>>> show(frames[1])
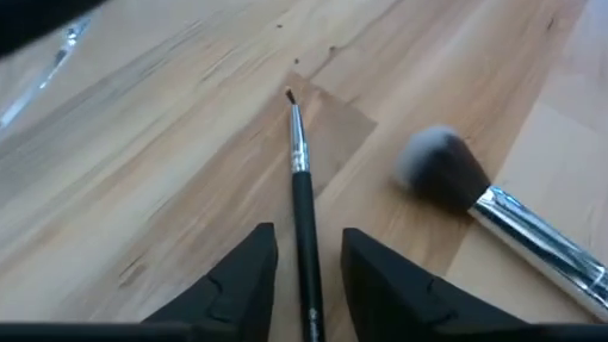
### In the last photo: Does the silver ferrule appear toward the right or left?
Right

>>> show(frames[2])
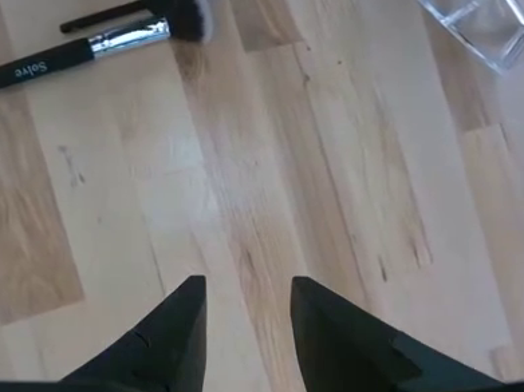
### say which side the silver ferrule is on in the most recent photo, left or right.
Left

